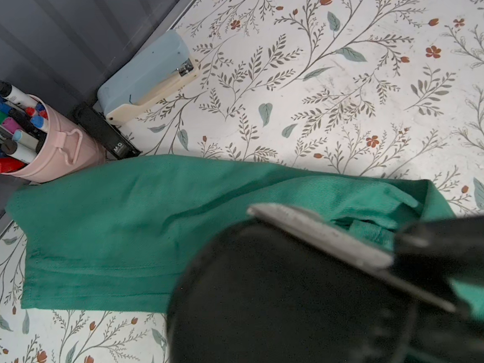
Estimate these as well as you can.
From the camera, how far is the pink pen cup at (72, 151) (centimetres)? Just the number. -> 35.5
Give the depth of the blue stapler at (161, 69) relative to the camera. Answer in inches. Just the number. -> 14.8
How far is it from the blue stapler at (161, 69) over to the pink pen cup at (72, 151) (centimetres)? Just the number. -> 15.3
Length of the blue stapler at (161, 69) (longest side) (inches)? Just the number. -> 5.6
